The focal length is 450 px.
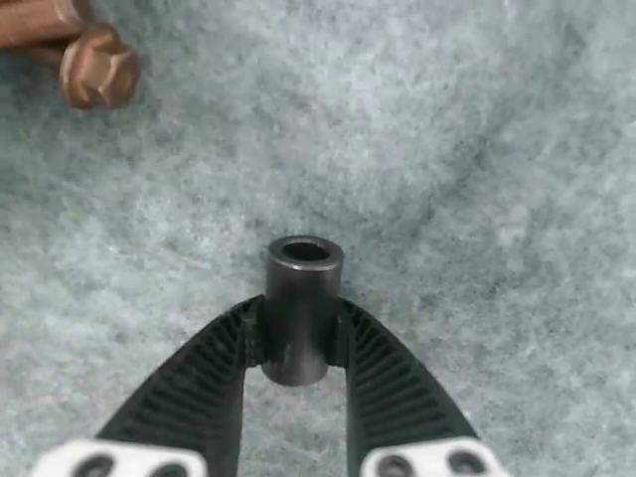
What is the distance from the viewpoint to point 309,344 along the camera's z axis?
11.3 cm

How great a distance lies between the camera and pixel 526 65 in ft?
0.394

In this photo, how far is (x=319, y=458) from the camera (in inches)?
5.42

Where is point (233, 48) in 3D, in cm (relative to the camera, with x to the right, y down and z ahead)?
(-2.4, -4.9, 11.5)

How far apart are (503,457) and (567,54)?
0.398ft

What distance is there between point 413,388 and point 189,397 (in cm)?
4.5

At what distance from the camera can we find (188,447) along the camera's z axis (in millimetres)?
77

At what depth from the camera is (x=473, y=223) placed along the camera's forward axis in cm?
12.7

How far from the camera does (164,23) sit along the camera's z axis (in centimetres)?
11.3

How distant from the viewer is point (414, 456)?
0.237 feet

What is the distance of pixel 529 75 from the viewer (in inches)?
4.75

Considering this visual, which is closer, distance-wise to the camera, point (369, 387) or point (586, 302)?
point (369, 387)

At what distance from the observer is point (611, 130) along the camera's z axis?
12.5cm

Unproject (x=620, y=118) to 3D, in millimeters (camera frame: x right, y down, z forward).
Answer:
(82, -33, 125)

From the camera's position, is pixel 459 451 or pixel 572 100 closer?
pixel 459 451

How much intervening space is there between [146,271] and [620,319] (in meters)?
0.140

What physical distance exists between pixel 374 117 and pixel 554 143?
0.051 metres

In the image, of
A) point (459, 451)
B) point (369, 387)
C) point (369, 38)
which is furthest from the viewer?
point (369, 38)

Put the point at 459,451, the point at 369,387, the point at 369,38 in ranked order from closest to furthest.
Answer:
the point at 459,451 → the point at 369,387 → the point at 369,38

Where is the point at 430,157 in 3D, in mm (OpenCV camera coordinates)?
(29, -22, 123)

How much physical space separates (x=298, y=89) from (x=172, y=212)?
1.85 inches

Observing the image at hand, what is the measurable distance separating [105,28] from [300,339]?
85 mm

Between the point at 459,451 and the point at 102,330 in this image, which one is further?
the point at 102,330
